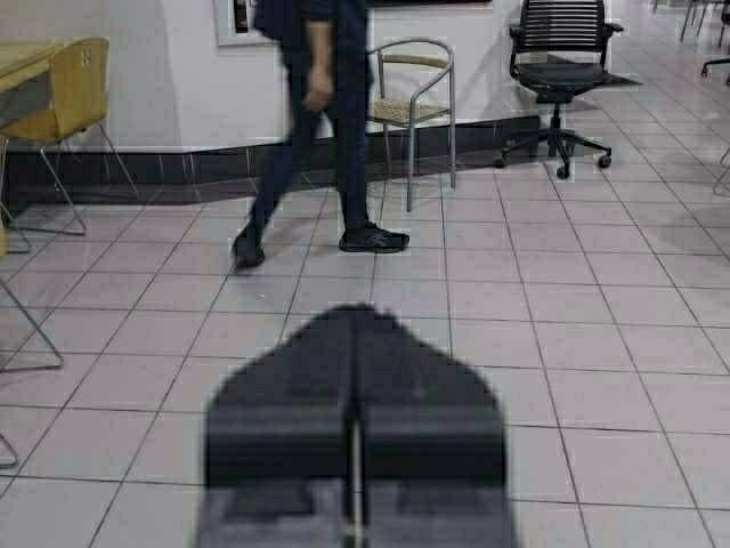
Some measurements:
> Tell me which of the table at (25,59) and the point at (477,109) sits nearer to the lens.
table at (25,59)
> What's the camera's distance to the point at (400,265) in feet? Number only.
9.0
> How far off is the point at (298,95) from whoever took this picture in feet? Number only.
7.9
